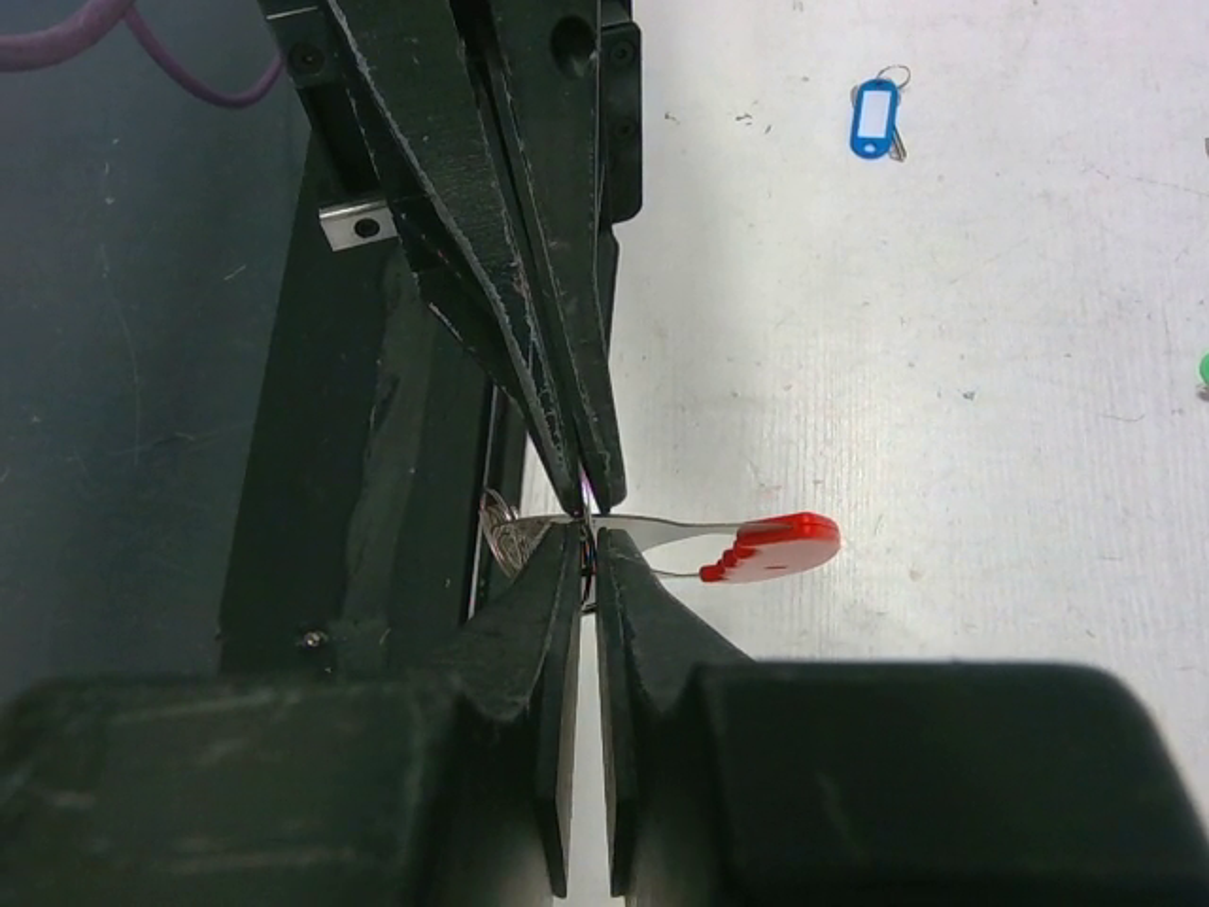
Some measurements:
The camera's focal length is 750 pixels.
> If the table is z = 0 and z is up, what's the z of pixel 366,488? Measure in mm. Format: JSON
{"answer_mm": 0}
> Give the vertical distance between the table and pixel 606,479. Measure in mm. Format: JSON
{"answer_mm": 232}
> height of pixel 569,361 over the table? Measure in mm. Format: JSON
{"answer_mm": 243}
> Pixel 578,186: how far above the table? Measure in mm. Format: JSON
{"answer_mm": 255}
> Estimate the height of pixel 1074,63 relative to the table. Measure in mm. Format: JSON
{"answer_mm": 0}
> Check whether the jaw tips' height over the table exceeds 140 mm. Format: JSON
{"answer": true}
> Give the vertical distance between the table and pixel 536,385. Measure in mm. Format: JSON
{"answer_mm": 243}
